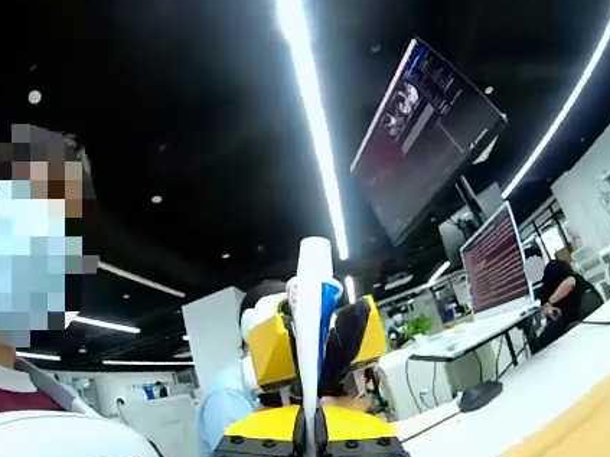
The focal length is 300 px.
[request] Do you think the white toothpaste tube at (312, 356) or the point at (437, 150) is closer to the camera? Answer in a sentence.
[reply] Of the white toothpaste tube at (312, 356) and the point at (437, 150), the lower depth value goes to the white toothpaste tube at (312, 356).
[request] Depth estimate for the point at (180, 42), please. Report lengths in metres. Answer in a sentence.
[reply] From the viewpoint of this photo, the point at (180, 42) is 1.628 metres away.
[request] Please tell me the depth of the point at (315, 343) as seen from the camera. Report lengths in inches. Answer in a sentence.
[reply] The range from the camera to the point at (315, 343) is 4.6 inches.
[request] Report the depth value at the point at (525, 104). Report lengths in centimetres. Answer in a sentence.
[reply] From the viewpoint of this photo, the point at (525, 104) is 275.8 centimetres away.
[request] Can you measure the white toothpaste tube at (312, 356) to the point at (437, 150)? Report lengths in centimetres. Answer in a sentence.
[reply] Taking depth into account, the white toothpaste tube at (312, 356) and the point at (437, 150) are 77.6 centimetres apart.
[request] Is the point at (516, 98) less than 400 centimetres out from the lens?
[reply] Yes
